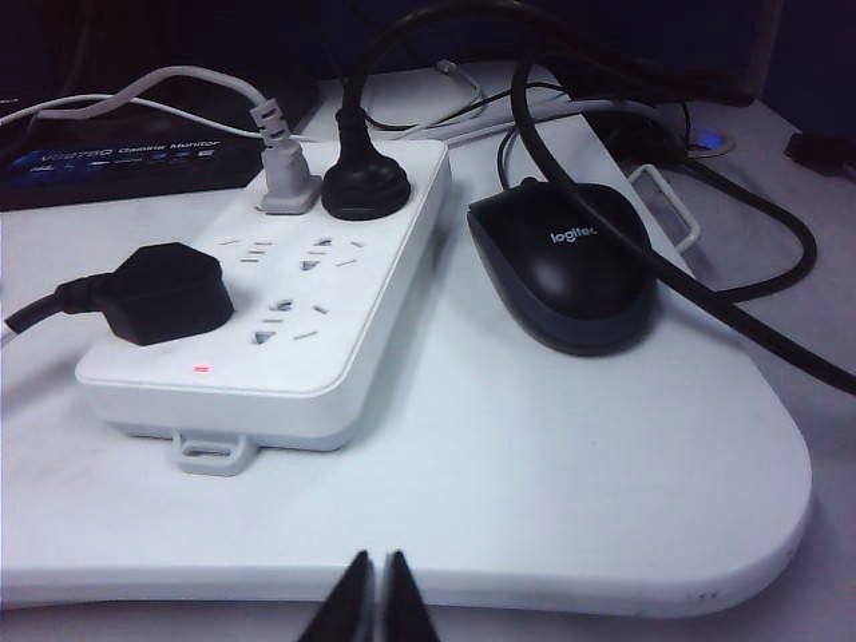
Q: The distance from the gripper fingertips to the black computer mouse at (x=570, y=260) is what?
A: approximately 0.144 m
